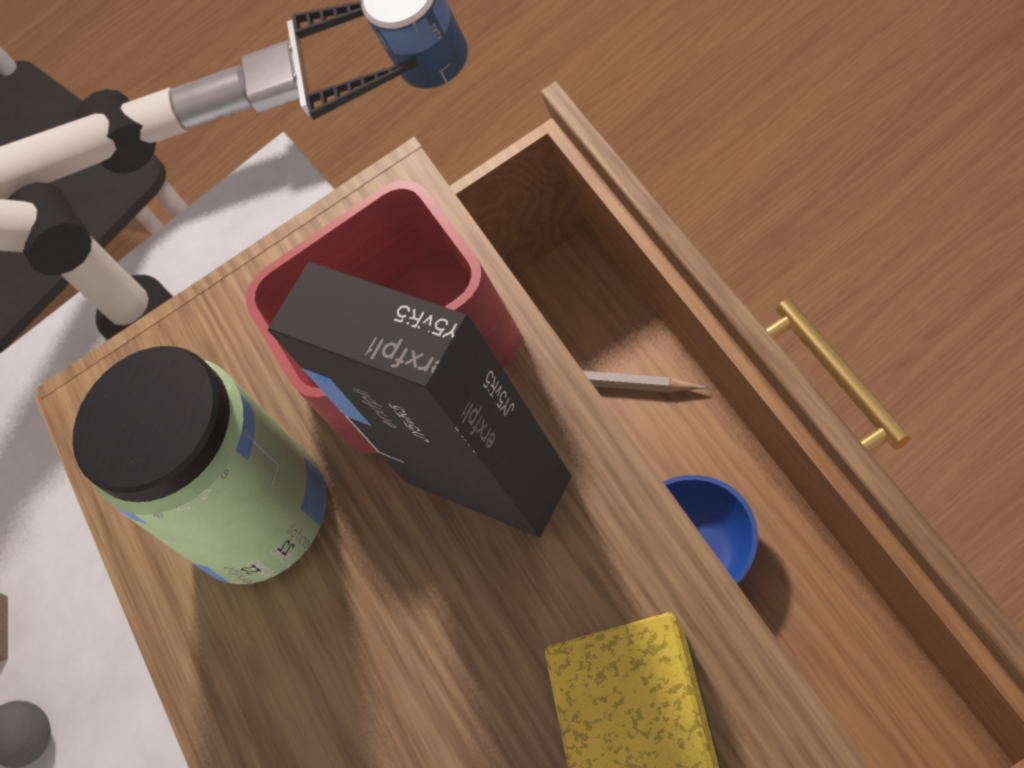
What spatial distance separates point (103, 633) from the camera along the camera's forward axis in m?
1.269

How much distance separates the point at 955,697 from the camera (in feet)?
2.426

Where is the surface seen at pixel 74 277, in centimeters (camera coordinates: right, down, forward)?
(-40.7, -9.9, 130.6)

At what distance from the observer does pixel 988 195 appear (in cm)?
211.1

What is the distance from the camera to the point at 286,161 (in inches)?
57.79

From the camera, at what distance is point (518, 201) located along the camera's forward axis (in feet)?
2.924

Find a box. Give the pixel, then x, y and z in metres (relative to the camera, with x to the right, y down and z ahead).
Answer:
(423, 395), at (-0.036, 0.005, 0.566)

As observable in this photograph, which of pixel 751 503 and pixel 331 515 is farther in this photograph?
pixel 751 503

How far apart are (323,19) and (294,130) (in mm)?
1235

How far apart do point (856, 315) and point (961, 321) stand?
0.149 m

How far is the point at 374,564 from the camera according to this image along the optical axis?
0.715 m

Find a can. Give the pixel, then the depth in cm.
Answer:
[419,38], 131.4 cm

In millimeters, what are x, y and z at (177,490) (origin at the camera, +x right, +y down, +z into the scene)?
(-152, 48, 636)

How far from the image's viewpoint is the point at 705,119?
232.9 cm

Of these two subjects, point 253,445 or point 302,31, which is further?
point 302,31

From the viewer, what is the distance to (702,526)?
820 mm

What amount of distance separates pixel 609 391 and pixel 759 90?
156.1cm

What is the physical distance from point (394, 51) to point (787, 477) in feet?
2.267

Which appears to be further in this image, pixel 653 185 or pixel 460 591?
pixel 653 185
